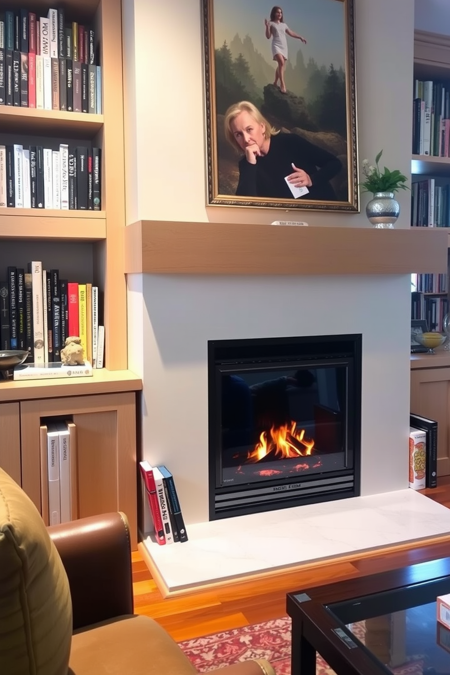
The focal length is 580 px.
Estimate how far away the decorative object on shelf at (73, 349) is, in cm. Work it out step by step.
Edges: (72, 336), (72, 365)
Actual span ≈ 12.7 cm
Span in the image = 365 − 336 = 29 px
Depth = focal length × actual span / span in the image = 580 × 12.7 / 29 = 254.0 cm
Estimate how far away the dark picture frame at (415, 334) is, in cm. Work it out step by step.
Edges: (419, 319), (418, 353)
Actual span ≈ 20.0 cm
Span in the image = √((419 − 418)² + (353 − 319)²) = 34 px
Depth = focal length × actual span / span in the image = 580 × 20.0 / 34 = 341.2 cm
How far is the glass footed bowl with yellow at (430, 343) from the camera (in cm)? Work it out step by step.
Edges: (415, 339), (446, 339)
Actual span ≈ 17.9 cm
Span in the image = 446 − 415 = 31 px
Depth = focal length × actual span / span in the image = 580 × 17.9 / 31 = 334.9 cm
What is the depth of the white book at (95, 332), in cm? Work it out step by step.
Edges: (95, 286), (95, 368)
Actual span ≈ 37.5 cm
Span in the image = 368 − 286 = 82 px
Depth = focal length × actual span / span in the image = 580 × 37.5 / 82 = 265.2 cm
